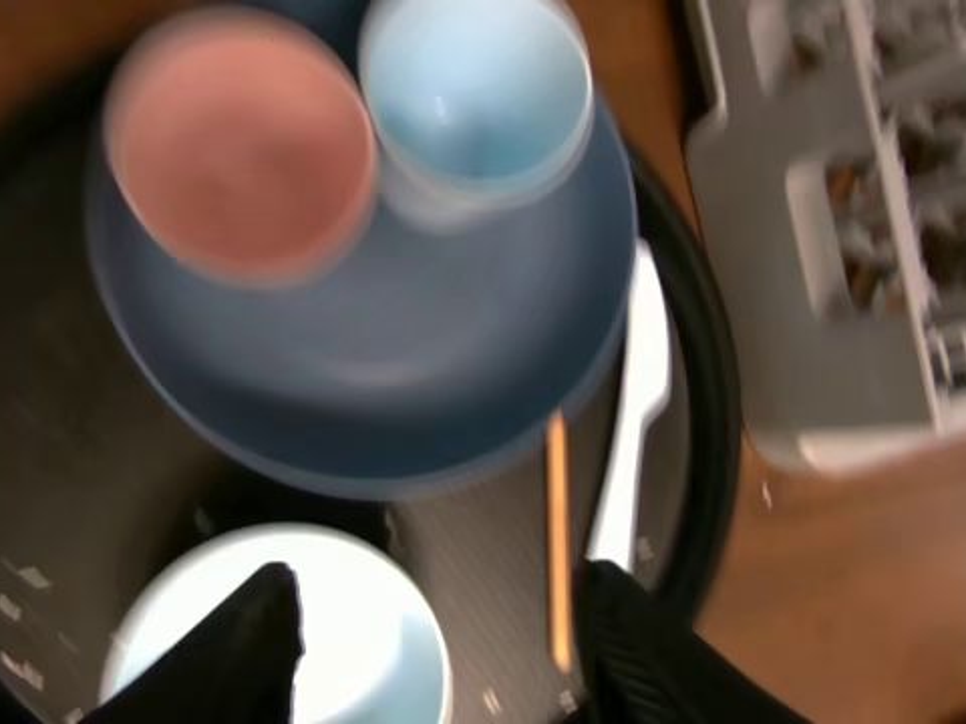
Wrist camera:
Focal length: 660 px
Query: Looking at the wrist camera feed, what's the up/down separation between the pink cup and the gripper's pointing line?
1) 4.4 cm down 2) 4.4 cm up
Result: 2
Query: What lateral offset do the fingertips have to make up to be aligned with the pink cup?
1) 6.0 cm right 2) 6.0 cm left
Result: 2
Query: After a 30 cm push forward along its pointing axis, is the end effector still shy of the round tray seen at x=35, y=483?
1) Yes 2) No
Result: 2
Query: For the round tray, what's the left/right correction for the gripper?
1) 16.1 cm right 2) 16.1 cm left
Result: 2
Query: Estimate the distance from the camera to the pink cup.
1) 19.9 cm 2) 12.1 cm
Result: 1
